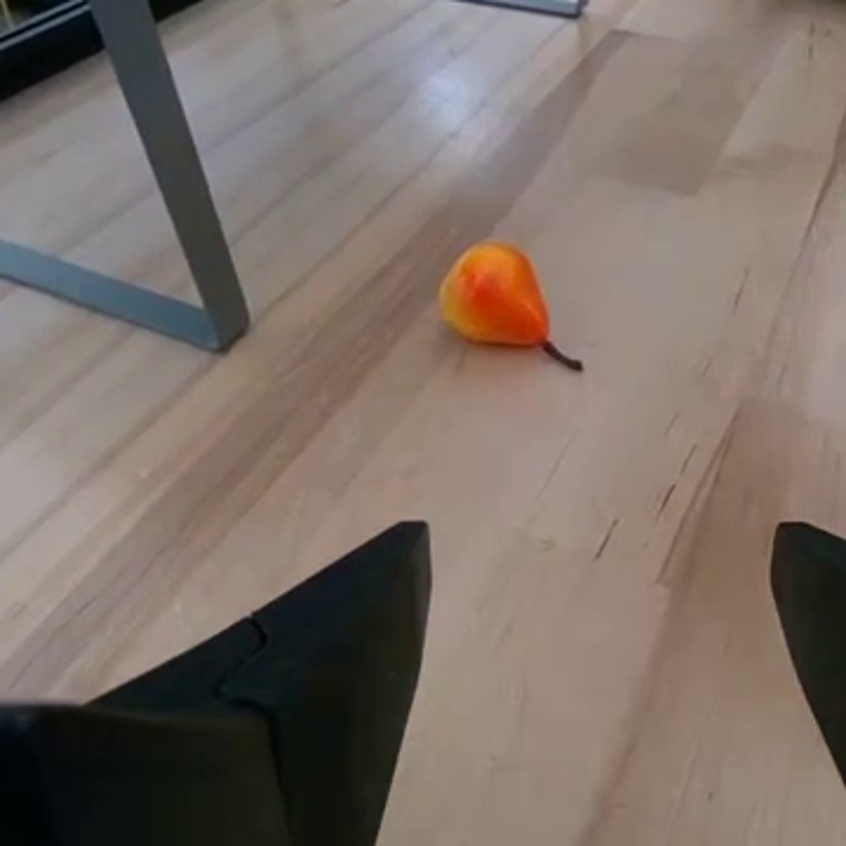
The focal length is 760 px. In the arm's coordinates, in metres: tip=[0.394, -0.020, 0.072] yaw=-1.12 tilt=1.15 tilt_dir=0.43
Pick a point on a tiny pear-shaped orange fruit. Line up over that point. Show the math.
Tiny pear-shaped orange fruit: at (492, 304)
Going straight down, the gripper lands at: (573, 773)
Gap right in the image ≈ -0.023 m
Gap up in the image ≈ 0.132 m
Image right, in the arm's axes = (cos(yaw), sin(yaw)) = (cos(-1.12), sin(-1.12)) = (0.436, -0.900)
Image up, in the arm's axes = (-sin(yaw), cos(yaw)) = (0.900, 0.436)
Move = gap right * image right + gap up * image up = -0.023 * (0.436, -0.900) + 0.132 * (0.900, 0.436) = (0.109, 0.078) m
New position = tip + move = (0.394, -0.020) + (0.109, 0.078) = (0.503, 0.058) m
Distance to move = sqrt(0.109^2 + 0.078^2) = 0.134 m
Already lined up (within 0.02 m)? 0.134 >= 0.02, so no
